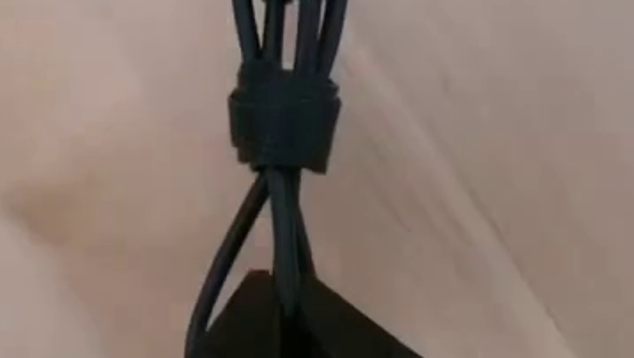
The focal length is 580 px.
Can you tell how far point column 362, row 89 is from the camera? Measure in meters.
0.138
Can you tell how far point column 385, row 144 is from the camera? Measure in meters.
0.138
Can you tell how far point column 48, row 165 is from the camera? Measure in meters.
0.133
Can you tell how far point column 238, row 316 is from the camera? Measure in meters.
0.083
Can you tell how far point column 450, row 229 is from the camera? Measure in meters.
0.140
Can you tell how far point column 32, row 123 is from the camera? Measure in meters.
0.132
